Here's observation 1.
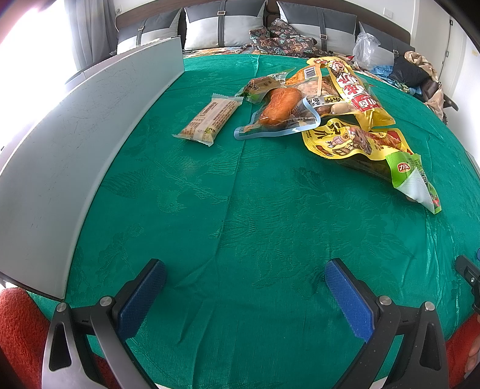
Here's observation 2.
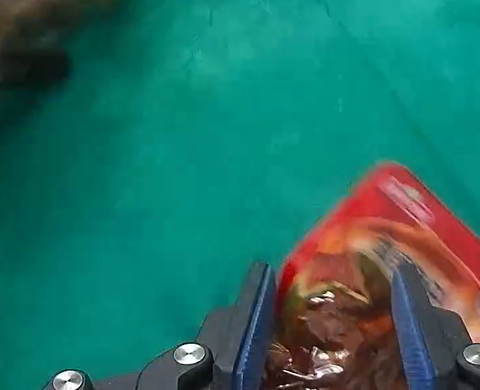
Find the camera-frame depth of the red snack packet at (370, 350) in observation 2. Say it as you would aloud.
ten centimetres
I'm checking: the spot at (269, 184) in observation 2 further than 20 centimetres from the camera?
no
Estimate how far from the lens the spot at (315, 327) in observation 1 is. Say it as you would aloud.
eight centimetres
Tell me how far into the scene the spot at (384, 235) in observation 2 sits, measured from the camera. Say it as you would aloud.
twelve centimetres
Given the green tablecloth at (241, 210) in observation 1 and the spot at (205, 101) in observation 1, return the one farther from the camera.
the spot at (205, 101) in observation 1
